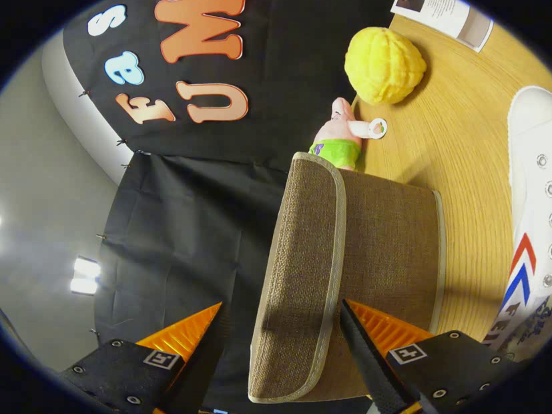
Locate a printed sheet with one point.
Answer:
[444,7]

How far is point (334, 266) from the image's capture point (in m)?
0.149

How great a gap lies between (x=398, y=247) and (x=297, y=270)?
0.329 feet

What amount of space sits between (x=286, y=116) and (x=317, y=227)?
2.560 ft

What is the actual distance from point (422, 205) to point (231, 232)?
0.937m

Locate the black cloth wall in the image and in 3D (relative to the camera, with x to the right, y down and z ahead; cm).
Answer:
(184,231), at (-46.8, 14.0, 104.7)

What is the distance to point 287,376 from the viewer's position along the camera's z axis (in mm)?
112

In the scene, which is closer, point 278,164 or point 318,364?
point 318,364

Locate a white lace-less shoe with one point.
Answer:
(551, 204)

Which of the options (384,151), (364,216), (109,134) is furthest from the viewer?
(109,134)

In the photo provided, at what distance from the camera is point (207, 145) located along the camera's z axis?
44.16 inches

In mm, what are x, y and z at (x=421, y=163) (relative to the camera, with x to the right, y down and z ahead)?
(202, -71, 252)

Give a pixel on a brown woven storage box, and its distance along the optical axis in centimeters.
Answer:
(391, 238), 17.5 centimeters

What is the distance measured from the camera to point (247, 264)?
38.80 inches

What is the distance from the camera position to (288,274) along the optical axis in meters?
0.143

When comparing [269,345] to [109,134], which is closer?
[269,345]

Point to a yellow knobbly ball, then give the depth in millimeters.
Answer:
[384, 64], 205 millimeters

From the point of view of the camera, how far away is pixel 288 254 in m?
0.148

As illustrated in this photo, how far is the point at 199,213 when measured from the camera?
1084mm

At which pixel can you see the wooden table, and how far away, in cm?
(464,151), 16.3 cm

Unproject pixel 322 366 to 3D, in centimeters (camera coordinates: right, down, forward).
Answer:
(3.3, 13.4, 11.7)

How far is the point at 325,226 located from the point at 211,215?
0.990 meters

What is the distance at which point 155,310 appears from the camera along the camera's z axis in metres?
0.884
